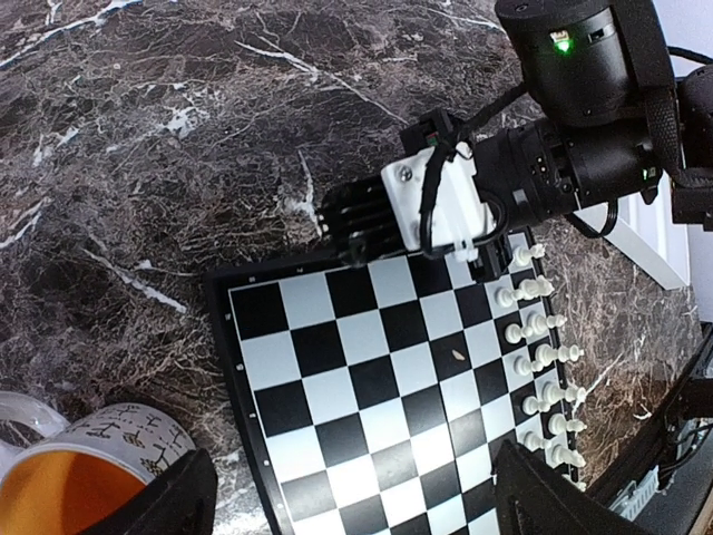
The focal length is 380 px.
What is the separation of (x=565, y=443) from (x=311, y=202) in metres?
0.318

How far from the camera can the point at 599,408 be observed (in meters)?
0.342

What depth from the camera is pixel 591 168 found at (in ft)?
0.540

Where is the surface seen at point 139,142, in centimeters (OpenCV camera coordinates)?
(-15.2, -9.3, 24.2)

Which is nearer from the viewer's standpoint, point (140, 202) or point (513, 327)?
point (140, 202)

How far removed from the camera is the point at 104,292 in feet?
0.710

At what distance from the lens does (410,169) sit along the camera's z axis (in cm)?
15.2

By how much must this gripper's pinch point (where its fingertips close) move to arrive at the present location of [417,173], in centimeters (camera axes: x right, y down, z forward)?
(2.6, -9.3, 5.9)

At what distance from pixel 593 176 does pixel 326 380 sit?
0.199 metres

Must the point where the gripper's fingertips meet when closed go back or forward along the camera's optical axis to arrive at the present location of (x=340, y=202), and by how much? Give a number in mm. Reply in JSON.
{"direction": "forward", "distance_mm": 58}

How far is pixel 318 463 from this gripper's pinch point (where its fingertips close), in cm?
15.3

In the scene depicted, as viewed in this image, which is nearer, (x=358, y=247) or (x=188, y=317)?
(x=358, y=247)

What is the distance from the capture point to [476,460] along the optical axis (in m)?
0.263

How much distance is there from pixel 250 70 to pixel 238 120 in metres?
0.052

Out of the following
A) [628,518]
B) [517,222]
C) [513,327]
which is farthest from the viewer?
[628,518]

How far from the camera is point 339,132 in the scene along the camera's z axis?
29.7 centimetres

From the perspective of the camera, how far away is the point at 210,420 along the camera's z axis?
22.4 cm

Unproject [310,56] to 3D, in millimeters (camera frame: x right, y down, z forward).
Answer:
(-33, -190, 305)

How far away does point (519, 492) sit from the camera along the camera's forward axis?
7.6cm

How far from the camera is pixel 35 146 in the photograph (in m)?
0.212

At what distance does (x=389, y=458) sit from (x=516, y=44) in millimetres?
255

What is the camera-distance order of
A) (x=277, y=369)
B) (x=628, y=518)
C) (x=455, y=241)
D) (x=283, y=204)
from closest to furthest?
(x=455, y=241) < (x=277, y=369) < (x=283, y=204) < (x=628, y=518)

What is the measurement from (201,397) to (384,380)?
123mm

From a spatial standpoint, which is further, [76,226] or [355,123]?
[355,123]

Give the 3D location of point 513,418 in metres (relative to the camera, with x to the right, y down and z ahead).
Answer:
(0.138, 0.124, 0.281)

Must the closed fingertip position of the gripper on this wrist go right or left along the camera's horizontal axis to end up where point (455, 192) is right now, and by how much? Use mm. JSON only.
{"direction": "right", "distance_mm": 45}

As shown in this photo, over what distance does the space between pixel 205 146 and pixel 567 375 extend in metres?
0.387
